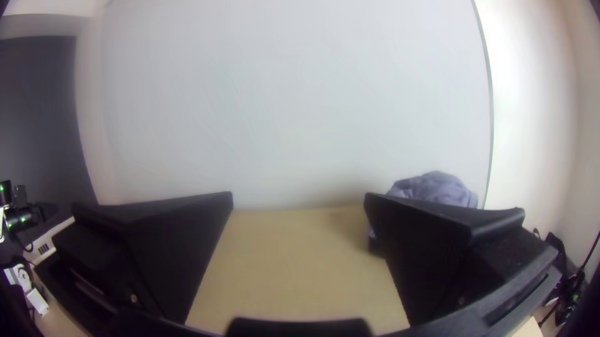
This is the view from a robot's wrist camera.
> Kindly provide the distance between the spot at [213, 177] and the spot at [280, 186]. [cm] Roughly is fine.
Roughly 27cm.
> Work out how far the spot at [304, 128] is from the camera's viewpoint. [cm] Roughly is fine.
Roughly 67cm.
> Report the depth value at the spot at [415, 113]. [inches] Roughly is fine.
Roughly 24in.
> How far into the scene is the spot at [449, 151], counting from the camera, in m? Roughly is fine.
Roughly 0.60m.
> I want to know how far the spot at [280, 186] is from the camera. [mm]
Roughly 722mm.
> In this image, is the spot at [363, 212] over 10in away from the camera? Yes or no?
Yes.
